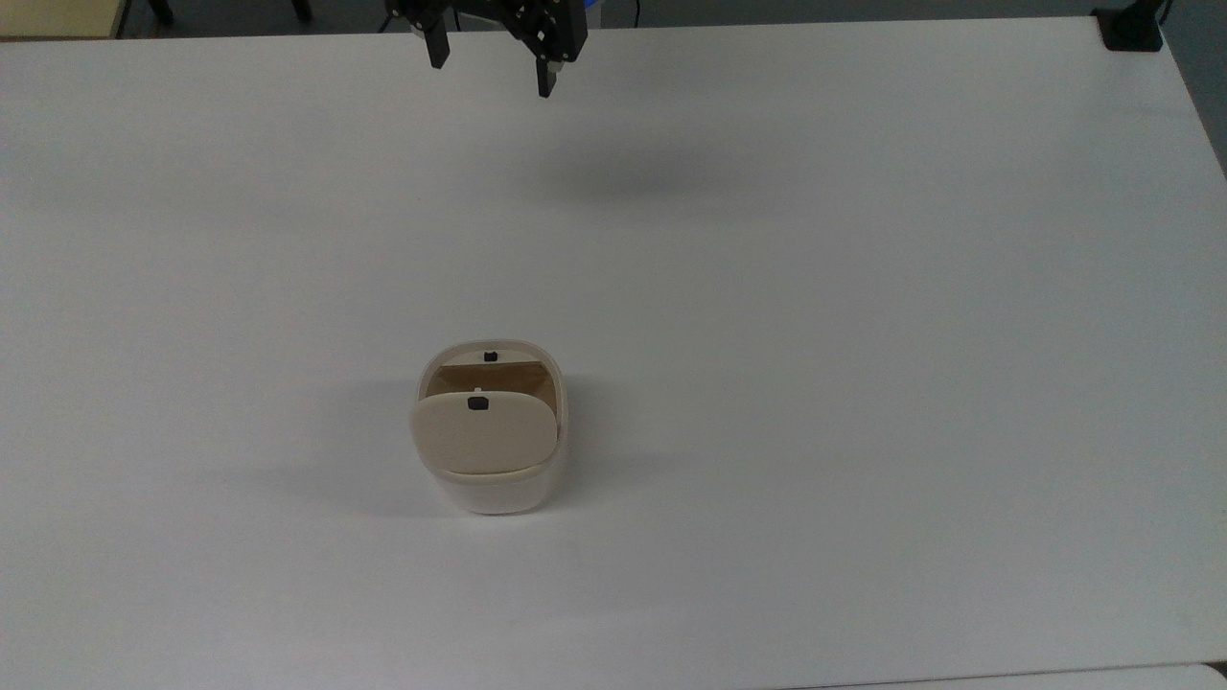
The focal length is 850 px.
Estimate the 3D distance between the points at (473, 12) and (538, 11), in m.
0.05
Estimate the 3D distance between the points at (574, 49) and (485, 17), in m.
0.07
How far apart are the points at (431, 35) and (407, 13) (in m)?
0.02
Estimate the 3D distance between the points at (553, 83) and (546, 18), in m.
0.05
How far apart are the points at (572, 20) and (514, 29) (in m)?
0.04
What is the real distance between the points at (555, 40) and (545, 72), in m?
0.03
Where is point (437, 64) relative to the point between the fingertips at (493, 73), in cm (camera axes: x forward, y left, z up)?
-0.3, 4.3, 0.6
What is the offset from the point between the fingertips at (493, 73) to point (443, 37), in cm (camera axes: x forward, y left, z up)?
-0.9, 3.7, 2.5
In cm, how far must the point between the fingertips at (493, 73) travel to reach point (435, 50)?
4.6
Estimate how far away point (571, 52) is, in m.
0.61
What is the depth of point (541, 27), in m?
0.63
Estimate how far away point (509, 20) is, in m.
0.60
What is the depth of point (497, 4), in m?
0.58
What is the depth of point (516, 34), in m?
0.61
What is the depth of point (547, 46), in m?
0.62
